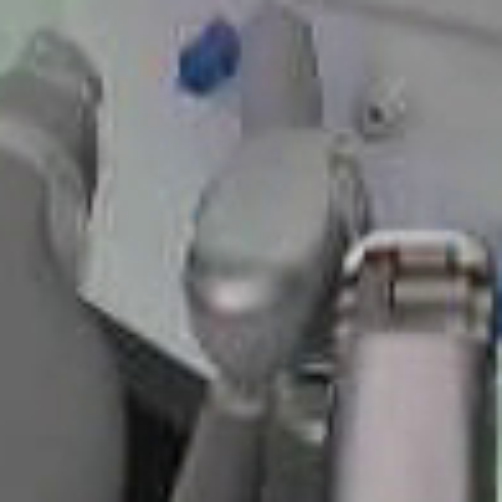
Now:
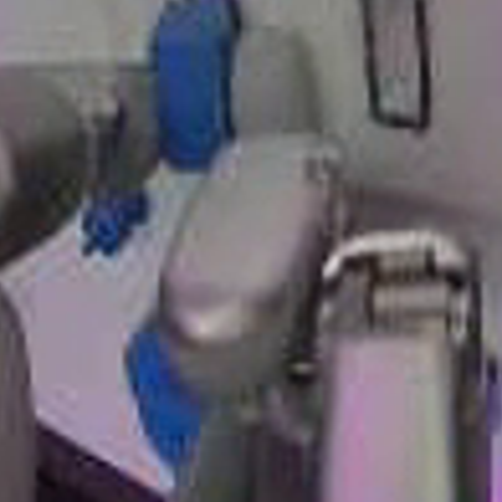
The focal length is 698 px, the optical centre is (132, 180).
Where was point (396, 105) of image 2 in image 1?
out of view
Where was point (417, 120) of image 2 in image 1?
out of view
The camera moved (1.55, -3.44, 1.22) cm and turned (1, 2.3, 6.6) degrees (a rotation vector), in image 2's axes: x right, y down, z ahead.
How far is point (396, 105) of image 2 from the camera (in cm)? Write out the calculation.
Match in image 1: out of view, so can't triangulate
Estimated depth ≈ 12.5 cm
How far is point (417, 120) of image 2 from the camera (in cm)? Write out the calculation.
Match in image 1: out of view, so can't triangulate
Estimated depth ≈ 12.5 cm
